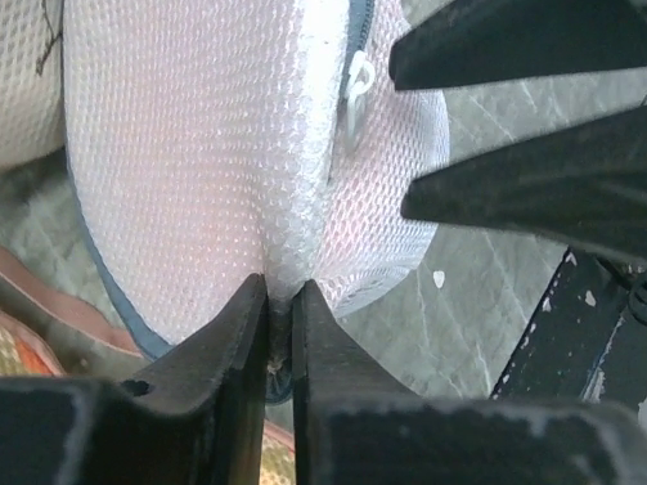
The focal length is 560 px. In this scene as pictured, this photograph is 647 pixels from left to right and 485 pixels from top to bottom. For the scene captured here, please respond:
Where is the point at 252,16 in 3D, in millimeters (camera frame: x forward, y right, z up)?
(123, -16, 51)

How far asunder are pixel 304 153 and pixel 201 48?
4.8 centimetres

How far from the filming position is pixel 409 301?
0.329 metres

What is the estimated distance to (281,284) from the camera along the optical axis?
0.125 metres

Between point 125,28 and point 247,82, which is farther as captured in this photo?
point 125,28

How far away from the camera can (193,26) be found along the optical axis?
0.463 ft

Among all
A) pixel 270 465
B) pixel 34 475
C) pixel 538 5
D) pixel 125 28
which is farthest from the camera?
pixel 270 465

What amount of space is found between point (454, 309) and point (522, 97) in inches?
6.36

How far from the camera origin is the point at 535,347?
36.7cm

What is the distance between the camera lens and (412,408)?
0.034 meters

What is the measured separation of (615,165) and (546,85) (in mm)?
347

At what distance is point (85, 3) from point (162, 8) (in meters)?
0.046

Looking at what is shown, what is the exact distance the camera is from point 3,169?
0.676 feet

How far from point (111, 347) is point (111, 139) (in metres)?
0.114

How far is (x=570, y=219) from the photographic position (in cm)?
11.2

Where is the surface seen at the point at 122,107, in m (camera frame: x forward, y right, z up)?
(0.172, -0.063, 0.043)

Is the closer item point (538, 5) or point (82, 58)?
point (538, 5)

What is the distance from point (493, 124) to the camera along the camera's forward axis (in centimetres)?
37.4

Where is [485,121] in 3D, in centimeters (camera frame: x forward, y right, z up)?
(37.1, 10.8, 8.1)

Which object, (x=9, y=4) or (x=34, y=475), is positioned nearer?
(x=34, y=475)

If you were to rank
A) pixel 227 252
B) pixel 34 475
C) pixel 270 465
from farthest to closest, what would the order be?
pixel 270 465 > pixel 227 252 > pixel 34 475

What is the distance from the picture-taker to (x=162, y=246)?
0.163 metres

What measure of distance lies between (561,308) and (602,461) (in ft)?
1.240
